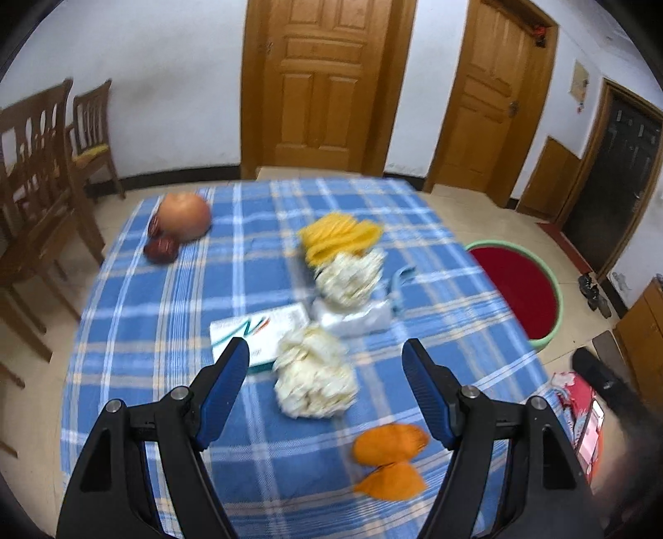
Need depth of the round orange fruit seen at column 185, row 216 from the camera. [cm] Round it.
28 centimetres

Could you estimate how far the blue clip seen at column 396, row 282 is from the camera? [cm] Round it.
28 centimetres

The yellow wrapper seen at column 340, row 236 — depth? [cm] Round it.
25 centimetres

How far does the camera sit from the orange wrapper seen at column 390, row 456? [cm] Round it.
15 centimetres

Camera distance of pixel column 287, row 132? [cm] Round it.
162 centimetres

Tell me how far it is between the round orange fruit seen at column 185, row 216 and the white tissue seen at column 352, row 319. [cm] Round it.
24 centimetres

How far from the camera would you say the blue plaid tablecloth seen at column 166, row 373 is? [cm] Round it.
19 centimetres

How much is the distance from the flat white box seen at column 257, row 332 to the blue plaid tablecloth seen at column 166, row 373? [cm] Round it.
10 centimetres

